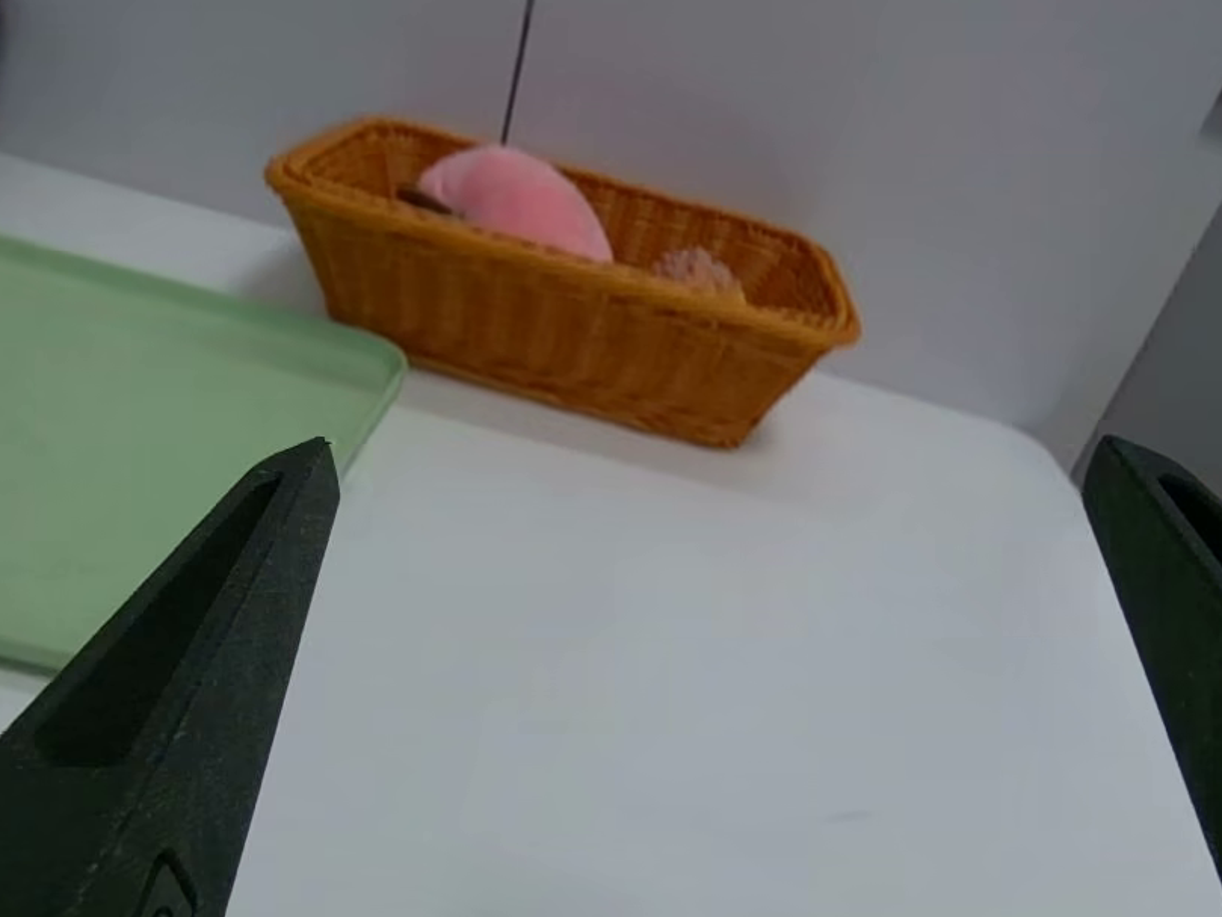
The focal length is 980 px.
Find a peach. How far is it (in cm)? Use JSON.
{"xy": [526, 198], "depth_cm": 48.7}
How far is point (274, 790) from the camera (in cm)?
26.2
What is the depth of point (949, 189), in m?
0.61
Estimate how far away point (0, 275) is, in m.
0.46
